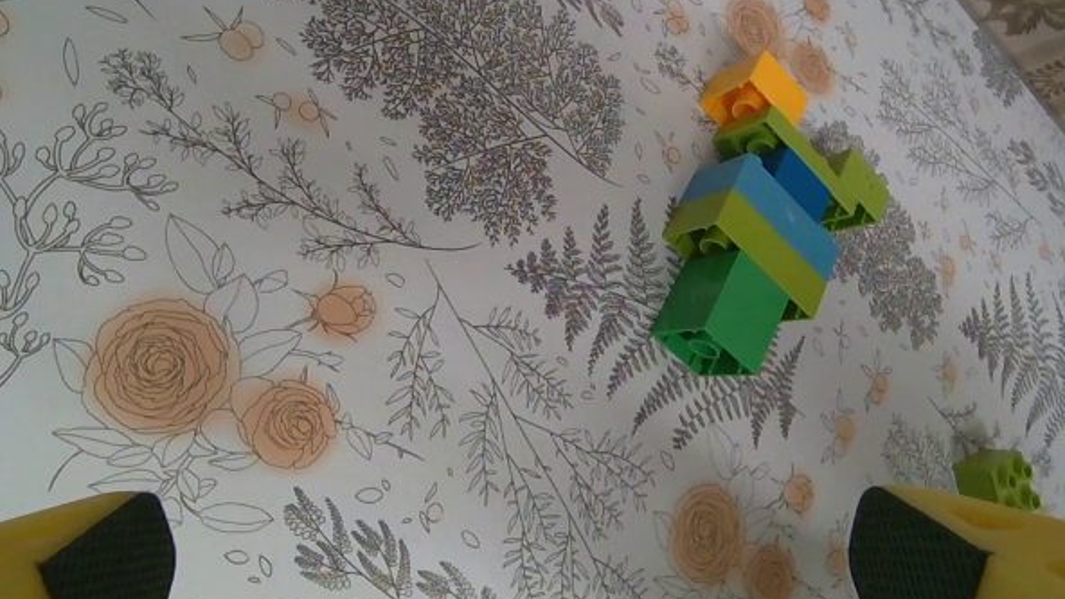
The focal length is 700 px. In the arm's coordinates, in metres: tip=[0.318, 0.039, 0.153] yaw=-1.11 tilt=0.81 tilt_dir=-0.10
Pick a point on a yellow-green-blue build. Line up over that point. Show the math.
Yellow-green-blue build: pixel (760, 238)
Spot straight below the gripper: (284, 462)
Error right in the image ≈ 0.175 m
Error up in the image ≈ 0.081 m
Image right, in the arm's axes = (cos(yaw), sin(yaw)) = (cos(-1.11), sin(-1.11)) = (0.445, -0.896)
Image up, in the arm's axes = (-sin(yaw), cos(yaw)) = (0.896, 0.445)
Move = error right × image right + error up × image up = 0.175 × (0.445, -0.896) + 0.081 × (0.896, 0.445) = (0.150, -0.121) m
New position = tip + move = (0.318, 0.039) + (0.150, -0.121) = (0.468, -0.082) m
Length of the move = √(0.150² + (-0.121)²) = 0.193 m
Already lined up (within 0.02 m)? 0.193 ≥ 0.02, so no
